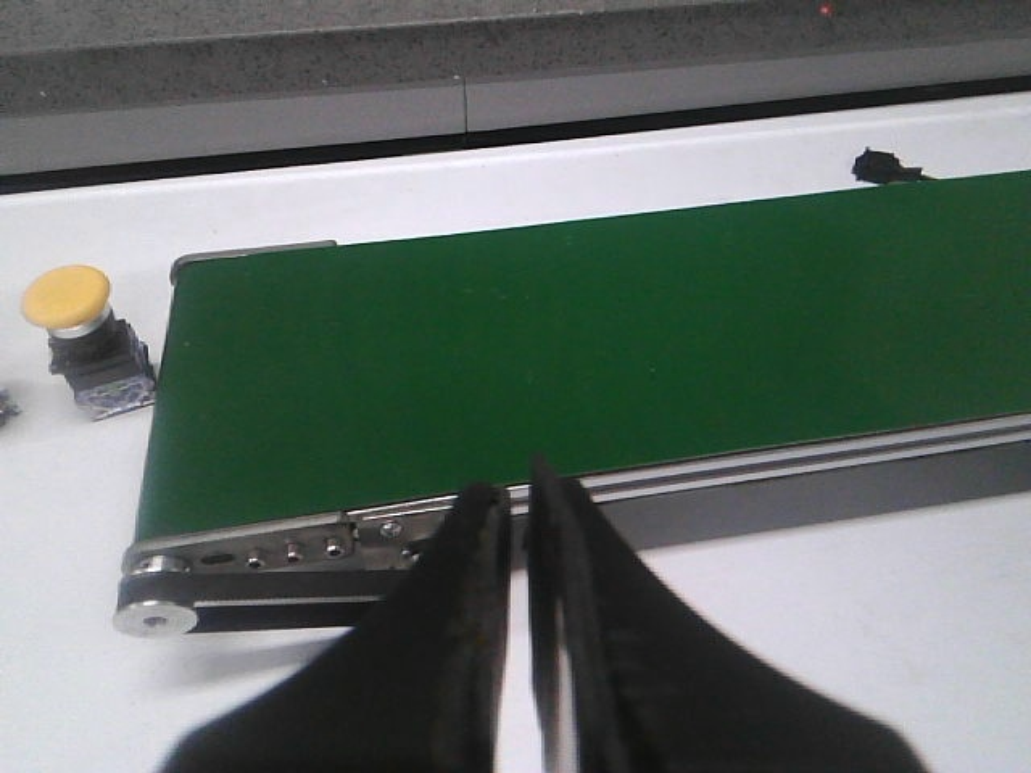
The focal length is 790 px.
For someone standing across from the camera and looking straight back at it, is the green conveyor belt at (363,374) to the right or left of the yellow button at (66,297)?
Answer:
left
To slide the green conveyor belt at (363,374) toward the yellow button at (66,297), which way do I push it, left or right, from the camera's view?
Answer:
left
